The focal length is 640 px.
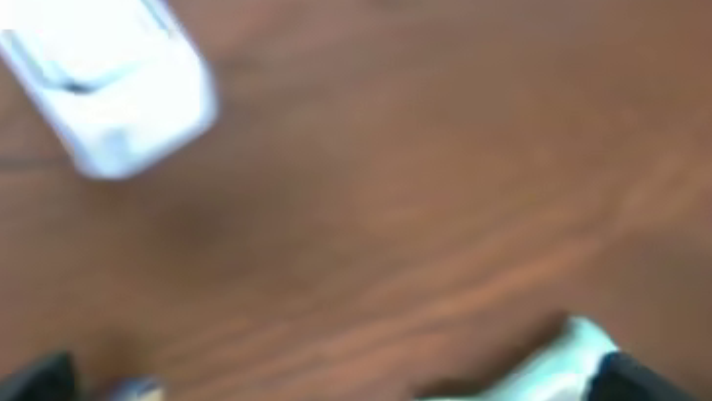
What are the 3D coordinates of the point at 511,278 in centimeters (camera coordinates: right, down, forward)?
(9.9, 5.0, 41.5)

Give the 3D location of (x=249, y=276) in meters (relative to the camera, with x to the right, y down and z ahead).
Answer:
(-0.066, 0.046, 0.391)

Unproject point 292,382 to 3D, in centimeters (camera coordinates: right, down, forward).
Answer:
(-3.7, 10.3, 36.7)

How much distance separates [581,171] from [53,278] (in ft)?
1.181

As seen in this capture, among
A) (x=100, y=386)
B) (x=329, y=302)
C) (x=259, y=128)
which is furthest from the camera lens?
(x=259, y=128)

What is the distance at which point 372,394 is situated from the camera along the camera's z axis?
370 mm

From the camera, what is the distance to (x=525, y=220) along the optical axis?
1.433ft

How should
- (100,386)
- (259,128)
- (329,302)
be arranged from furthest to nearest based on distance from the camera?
(259,128) → (329,302) → (100,386)

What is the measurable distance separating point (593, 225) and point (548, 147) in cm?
6.5

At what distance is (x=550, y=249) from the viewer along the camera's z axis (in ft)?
1.407

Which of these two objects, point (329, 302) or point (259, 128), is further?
point (259, 128)

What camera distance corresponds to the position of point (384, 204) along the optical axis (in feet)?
1.402

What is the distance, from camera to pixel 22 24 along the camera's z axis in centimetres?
35.5

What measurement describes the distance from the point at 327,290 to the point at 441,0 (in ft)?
0.889

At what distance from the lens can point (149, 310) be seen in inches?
14.70

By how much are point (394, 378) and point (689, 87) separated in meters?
0.344

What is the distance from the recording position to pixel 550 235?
1.423 ft

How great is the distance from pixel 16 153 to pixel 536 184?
13.91 inches

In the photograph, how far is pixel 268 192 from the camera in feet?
1.375

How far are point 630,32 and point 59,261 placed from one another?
47.5 centimetres

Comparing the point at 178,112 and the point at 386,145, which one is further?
the point at 386,145

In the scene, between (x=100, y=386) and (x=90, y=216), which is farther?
(x=90, y=216)

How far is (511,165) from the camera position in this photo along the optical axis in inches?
18.00
